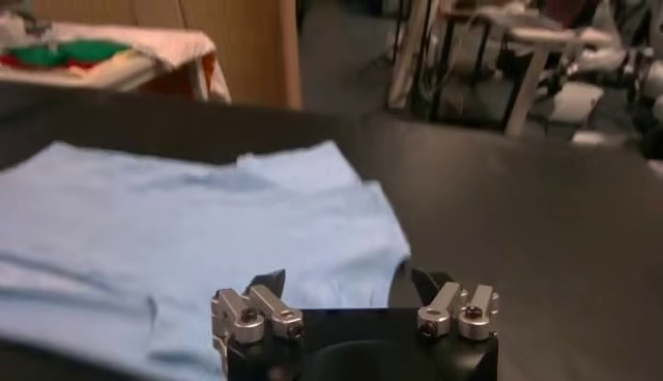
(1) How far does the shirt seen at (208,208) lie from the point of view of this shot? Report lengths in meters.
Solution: 0.501
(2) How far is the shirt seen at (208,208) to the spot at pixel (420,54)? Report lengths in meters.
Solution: 2.068
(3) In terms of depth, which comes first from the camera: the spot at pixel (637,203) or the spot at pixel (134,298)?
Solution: spot at pixel (134,298)
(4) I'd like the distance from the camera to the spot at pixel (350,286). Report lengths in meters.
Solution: 0.387
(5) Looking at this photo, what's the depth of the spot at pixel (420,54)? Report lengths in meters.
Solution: 2.190
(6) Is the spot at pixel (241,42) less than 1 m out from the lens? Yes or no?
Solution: No
